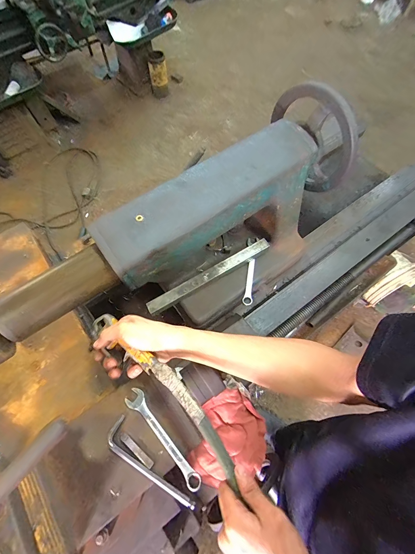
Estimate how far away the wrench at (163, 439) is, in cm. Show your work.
Edge pixels: (131, 389), (199, 490)
True span parallel to the image plane: about 17.8 cm
Span in pixels = sqrt((199 - 131)^2 + (490 - 389)^2) = 122 px
Focal length: about 270 px
Depth = focal length * true span / span in pixels = 270 * 17.8 / 122 = 39.4 cm
